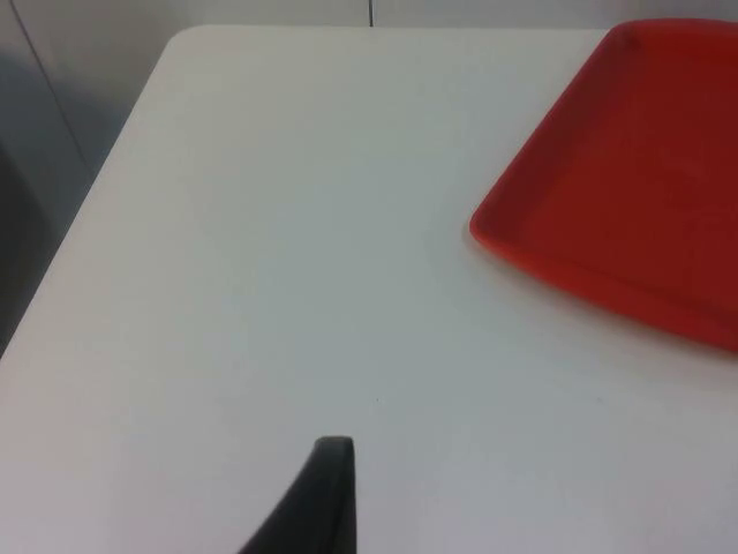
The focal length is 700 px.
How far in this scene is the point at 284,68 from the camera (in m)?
0.704

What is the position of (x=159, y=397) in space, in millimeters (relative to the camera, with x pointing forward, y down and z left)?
(461, 70, 139)

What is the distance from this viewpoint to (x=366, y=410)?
0.450m

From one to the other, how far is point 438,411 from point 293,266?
0.533ft

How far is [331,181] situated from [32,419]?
28.6 cm

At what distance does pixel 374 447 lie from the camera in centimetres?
43.4

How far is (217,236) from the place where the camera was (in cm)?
55.5

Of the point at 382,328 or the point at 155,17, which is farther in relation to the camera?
the point at 155,17

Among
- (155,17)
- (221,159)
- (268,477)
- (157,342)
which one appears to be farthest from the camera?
(155,17)

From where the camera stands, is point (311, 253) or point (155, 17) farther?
point (155, 17)

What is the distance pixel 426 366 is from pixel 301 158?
23.8 cm

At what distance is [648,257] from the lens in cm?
52.2

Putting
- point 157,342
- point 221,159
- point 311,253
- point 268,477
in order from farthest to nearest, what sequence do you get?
point 221,159 > point 311,253 > point 157,342 > point 268,477

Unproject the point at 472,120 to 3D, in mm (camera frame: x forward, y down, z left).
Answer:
(639, -153, -89)

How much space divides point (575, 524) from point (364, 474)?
12.2 cm

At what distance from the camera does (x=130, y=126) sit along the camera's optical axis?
65.0 centimetres

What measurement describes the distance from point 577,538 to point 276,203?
0.337 meters

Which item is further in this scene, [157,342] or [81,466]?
[157,342]

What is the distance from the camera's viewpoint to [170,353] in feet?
1.586

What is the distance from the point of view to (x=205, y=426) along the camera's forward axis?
447mm

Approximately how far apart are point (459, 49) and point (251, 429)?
456mm

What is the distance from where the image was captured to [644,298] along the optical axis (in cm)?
47.0

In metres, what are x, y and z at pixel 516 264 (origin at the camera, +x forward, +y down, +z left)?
(0.504, -0.018, -0.101)
